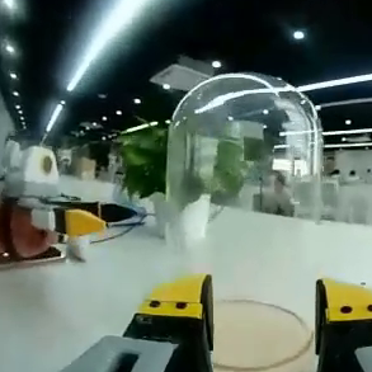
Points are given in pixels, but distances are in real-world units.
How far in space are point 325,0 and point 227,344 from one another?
3.034 m

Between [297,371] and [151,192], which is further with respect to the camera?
[151,192]

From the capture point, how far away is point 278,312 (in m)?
0.289

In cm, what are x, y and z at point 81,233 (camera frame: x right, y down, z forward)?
(-10.9, 5.0, 26.1)

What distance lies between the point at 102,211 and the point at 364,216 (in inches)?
40.61

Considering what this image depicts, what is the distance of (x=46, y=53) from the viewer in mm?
3759

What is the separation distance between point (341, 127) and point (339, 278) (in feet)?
16.336

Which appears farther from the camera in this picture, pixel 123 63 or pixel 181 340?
pixel 123 63

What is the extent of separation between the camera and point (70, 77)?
454.6 centimetres

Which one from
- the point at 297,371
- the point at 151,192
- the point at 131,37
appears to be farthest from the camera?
the point at 131,37

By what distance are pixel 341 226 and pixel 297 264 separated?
54.7 cm

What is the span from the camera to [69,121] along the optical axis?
5810mm

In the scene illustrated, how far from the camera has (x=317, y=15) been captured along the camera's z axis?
2283mm

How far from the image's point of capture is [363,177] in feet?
13.501

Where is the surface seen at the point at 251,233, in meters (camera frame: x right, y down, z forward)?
(0.214, 0.159, 0.870)

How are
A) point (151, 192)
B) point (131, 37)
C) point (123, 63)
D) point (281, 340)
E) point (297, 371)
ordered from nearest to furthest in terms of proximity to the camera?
point (297, 371) < point (281, 340) < point (151, 192) < point (131, 37) < point (123, 63)

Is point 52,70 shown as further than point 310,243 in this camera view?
Yes

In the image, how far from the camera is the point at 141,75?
4.506m

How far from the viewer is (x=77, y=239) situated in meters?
0.526

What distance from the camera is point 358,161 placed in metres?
4.198

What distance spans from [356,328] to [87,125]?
6.264 metres

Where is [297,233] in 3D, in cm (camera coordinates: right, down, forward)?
(36.6, 16.6, 84.0)

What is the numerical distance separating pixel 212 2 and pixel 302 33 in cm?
119.4
